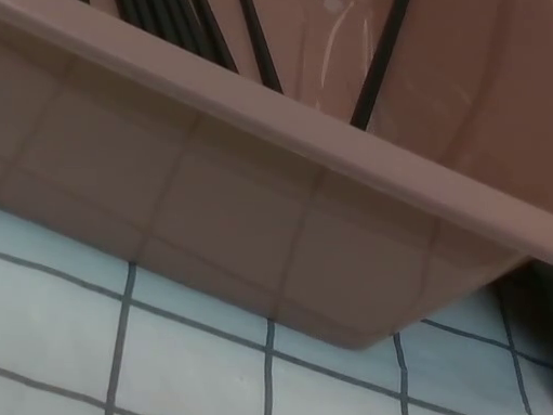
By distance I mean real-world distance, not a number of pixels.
Q1. Straight-line distance, the point at (x=270, y=195) to the point at (x=108, y=358)?
A1. 2.4 inches

Q2. Please determine how far apart the point at (x=393, y=9) and the point at (x=200, y=258) are.
A2. 8.8 inches

Q3. What depth would a depth sensor at the camera report for the point at (x=119, y=57)?
A3. 8.3 inches

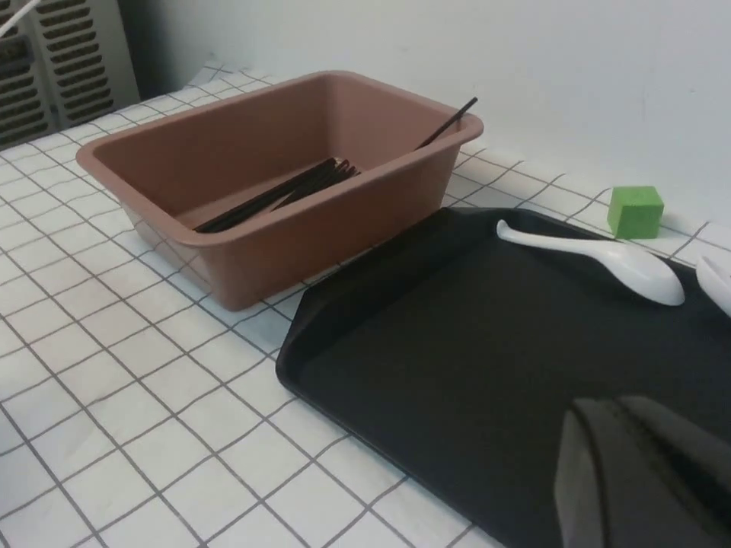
Q4. Straight-line distance, the point at (x=562, y=328) to the point at (x=707, y=218)?
A4. 8.8 inches

Q5. Please determine how far apart the point at (x=176, y=315) and the point at (x=54, y=58) are.
A5. 28.2 inches

Q6. What depth would a depth sensor at the camera report for the point at (x=176, y=315)?
A6. 21.4 inches

